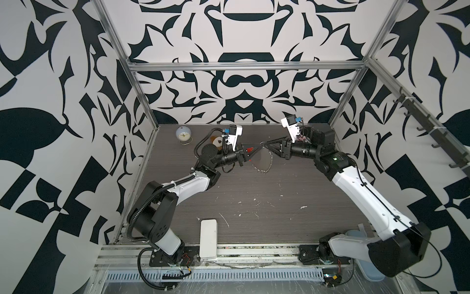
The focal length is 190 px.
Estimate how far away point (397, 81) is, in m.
0.778
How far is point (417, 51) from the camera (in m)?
0.711
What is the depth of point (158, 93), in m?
1.105
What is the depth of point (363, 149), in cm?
97.7
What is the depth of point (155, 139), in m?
1.205
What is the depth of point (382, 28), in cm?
82.5
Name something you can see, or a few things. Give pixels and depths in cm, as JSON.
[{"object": "white rectangular box", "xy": [208, 227], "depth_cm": 78.0}]
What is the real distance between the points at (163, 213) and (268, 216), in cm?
55.3
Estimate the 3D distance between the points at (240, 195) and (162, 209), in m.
0.528
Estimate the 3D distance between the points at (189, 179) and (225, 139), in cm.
19.3
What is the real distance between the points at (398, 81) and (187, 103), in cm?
105.1
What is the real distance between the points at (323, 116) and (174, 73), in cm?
97.2
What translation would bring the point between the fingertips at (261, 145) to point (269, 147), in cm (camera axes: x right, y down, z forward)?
2.5, 0.6, -3.2
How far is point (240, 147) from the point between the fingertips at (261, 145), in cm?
8.9
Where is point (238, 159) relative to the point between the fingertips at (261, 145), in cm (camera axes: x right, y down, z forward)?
-8.7, 5.1, -4.2
